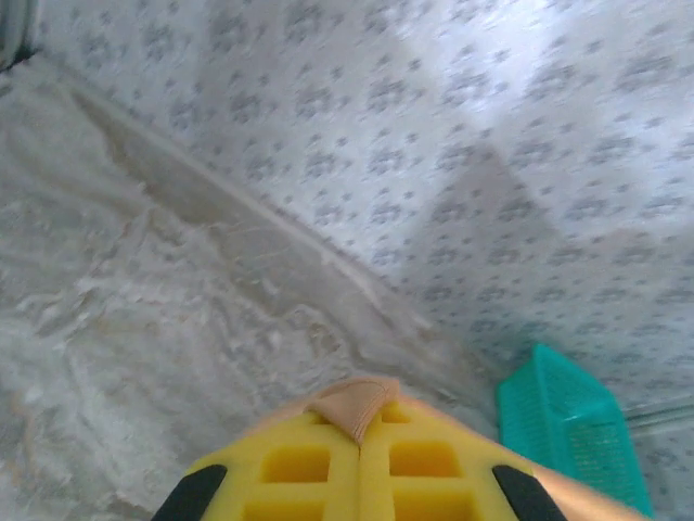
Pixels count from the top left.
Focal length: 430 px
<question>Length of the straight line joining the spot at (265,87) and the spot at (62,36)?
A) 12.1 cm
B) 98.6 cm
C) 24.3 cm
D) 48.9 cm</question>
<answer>C) 24.3 cm</answer>
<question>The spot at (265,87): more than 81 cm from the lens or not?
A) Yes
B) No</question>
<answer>B) No</answer>
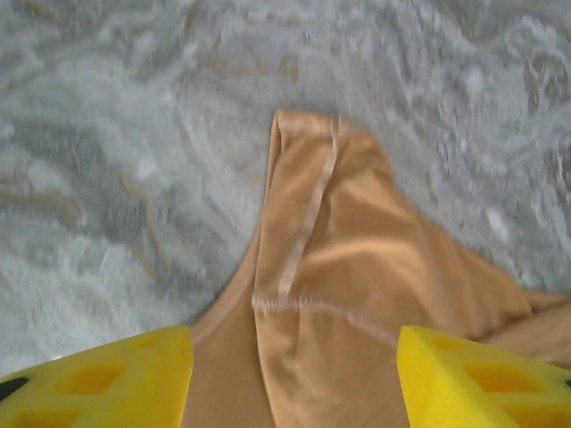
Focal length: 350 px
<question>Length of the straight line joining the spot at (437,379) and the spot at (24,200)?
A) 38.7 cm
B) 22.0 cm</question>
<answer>B) 22.0 cm</answer>
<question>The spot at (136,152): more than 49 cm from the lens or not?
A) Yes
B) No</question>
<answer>B) No</answer>
